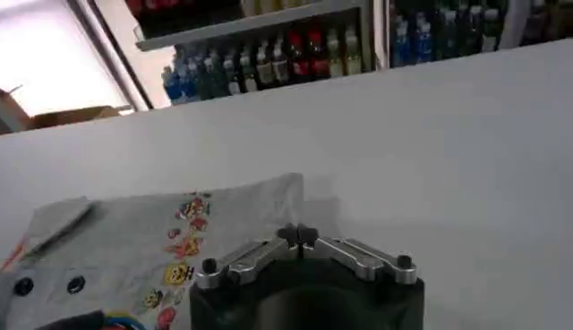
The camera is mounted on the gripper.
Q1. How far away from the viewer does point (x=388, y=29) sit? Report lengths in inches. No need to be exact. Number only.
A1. 39

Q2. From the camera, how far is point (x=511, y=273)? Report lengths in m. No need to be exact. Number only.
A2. 0.19

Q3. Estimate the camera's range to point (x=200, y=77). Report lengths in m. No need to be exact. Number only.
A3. 1.25

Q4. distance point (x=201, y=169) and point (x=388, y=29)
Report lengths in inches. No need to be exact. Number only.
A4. 36

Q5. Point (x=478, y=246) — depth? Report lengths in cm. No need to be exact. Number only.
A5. 21

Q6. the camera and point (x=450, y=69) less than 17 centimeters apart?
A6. No

